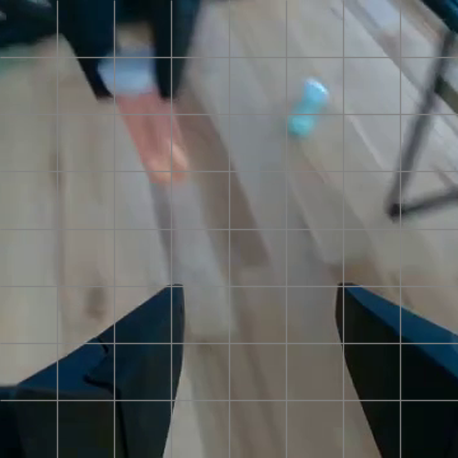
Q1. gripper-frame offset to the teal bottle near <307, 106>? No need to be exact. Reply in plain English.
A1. Looks like 72 millimeters to the right, 24 millimeters up and 359 millimeters forward.

